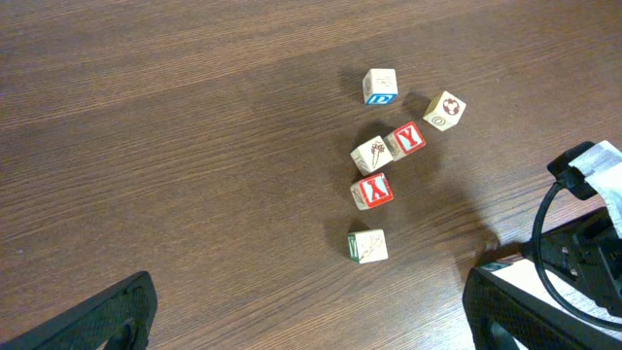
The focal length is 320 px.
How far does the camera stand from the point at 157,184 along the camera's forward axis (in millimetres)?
327

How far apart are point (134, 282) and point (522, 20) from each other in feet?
1.871

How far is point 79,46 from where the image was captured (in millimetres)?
342

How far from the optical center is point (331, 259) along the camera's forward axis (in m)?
0.341

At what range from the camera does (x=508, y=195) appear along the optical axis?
0.392m

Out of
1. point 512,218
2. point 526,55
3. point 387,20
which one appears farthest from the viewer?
point 526,55

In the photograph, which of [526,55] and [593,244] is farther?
[526,55]

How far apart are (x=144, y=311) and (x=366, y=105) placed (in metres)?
0.340

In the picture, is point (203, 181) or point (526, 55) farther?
point (526, 55)

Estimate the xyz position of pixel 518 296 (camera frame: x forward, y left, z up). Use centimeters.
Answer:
(7.6, -5.0, -2.9)

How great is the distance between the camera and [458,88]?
0.411 m

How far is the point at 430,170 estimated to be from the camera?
381mm

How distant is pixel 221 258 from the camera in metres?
0.322

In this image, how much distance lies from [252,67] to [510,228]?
368 millimetres

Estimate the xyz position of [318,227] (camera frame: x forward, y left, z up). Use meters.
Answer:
(0.345, -0.006, -0.057)

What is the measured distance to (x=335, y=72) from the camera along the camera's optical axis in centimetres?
38.6

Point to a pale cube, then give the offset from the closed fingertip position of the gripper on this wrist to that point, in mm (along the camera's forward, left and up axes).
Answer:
[370, 155], offset (242, -63, 56)

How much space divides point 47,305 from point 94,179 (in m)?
0.123
